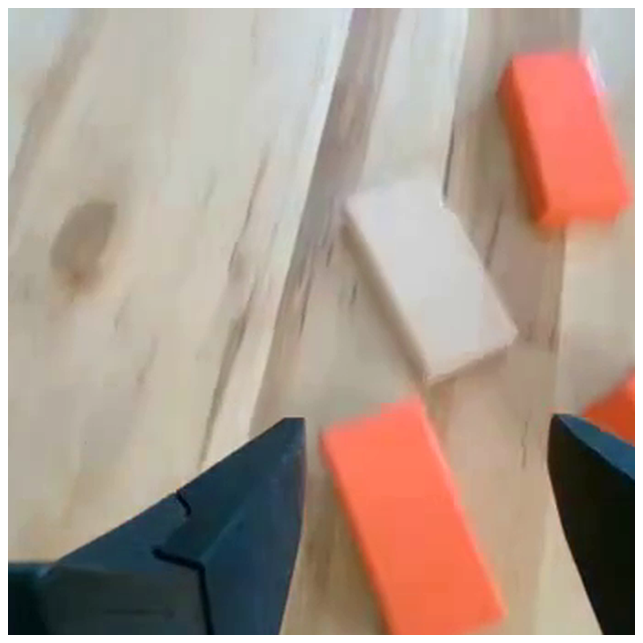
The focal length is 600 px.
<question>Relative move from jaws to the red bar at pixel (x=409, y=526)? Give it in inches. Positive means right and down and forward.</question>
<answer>(-0.1, 1.7, 1.2)</answer>
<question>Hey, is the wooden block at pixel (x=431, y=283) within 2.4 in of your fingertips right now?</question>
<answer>no</answer>
